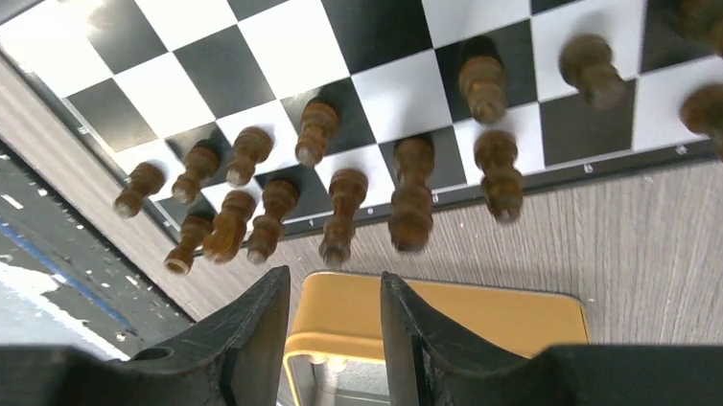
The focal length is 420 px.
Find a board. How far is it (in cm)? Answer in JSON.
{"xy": [159, 74], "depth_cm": 16.7}
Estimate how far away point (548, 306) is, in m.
0.247
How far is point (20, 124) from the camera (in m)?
0.219
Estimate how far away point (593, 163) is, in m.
0.168
